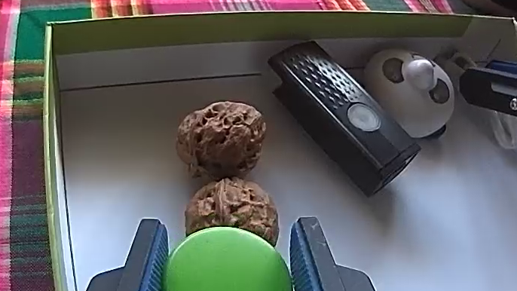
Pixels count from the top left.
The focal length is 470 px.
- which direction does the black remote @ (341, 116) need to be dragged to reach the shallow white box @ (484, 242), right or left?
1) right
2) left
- 1
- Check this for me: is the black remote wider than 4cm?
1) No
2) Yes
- 1
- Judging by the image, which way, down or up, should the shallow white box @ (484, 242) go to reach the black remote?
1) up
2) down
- 1
